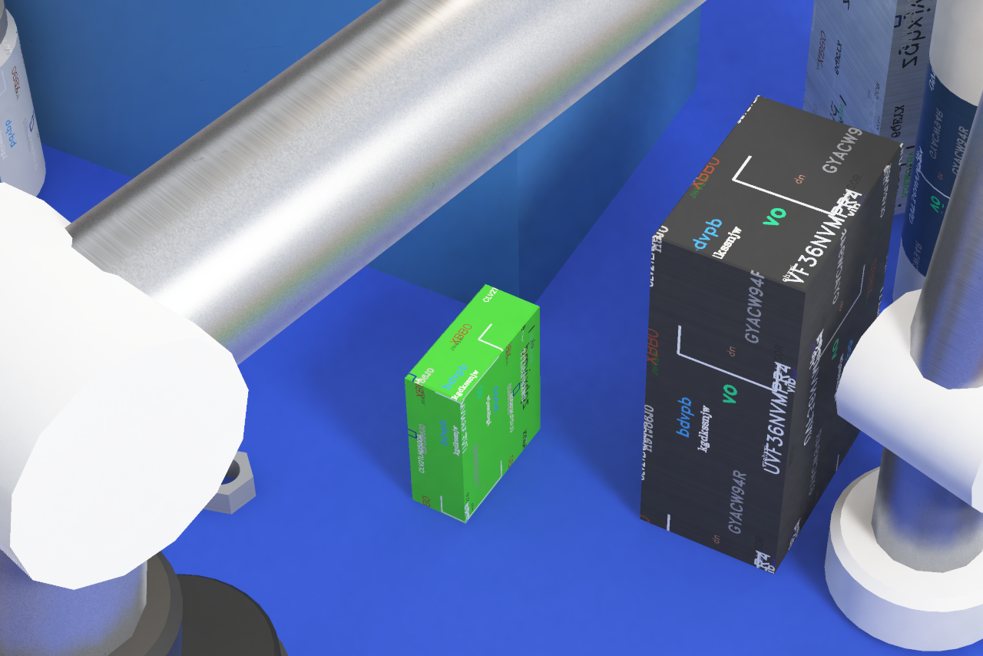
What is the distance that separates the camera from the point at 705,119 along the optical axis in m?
1.210

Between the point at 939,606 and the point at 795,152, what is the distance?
0.196m

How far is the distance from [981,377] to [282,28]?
14.54 inches

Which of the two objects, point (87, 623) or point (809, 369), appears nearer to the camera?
point (87, 623)

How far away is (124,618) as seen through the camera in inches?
21.04

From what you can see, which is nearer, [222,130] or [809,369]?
[222,130]

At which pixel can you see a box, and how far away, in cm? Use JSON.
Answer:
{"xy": [474, 402], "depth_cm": 97.6}

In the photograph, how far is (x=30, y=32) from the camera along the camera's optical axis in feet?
3.768

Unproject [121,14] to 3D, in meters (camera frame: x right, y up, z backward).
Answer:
(-0.178, 0.151, -1.104)

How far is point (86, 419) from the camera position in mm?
465

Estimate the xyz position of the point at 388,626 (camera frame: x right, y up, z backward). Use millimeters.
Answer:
(-44, -128, -981)

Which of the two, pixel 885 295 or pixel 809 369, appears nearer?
pixel 809 369

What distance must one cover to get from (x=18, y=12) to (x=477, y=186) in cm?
26.2

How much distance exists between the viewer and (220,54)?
1086mm

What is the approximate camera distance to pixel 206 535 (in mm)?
1018

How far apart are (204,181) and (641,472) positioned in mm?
559

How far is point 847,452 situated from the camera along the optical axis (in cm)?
104.3

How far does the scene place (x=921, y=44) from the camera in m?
1.077
